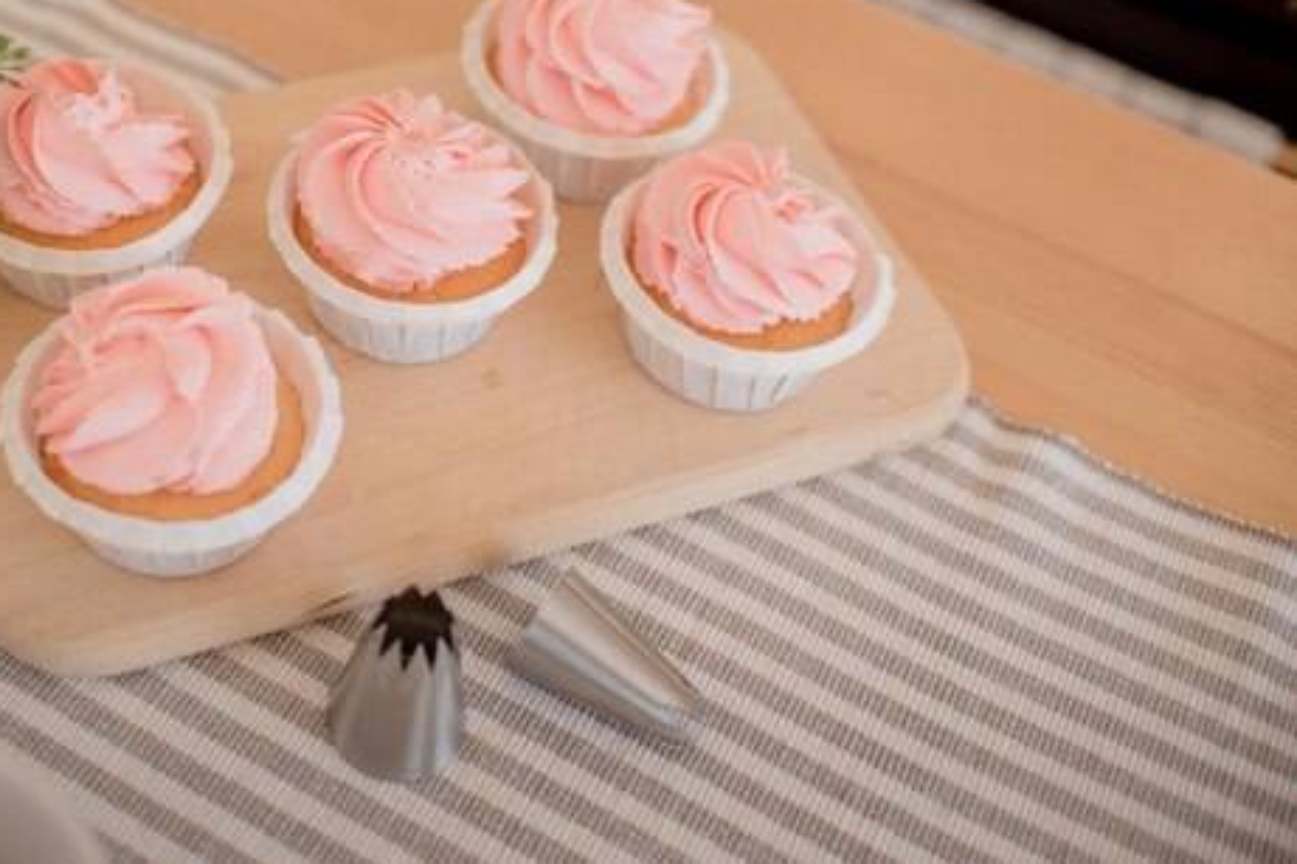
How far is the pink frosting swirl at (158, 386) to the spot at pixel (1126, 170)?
30.1 cm
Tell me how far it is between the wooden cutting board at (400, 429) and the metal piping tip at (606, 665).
7.7 cm
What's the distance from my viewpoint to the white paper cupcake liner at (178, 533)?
46.8 cm
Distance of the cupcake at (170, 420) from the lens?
46.4 cm
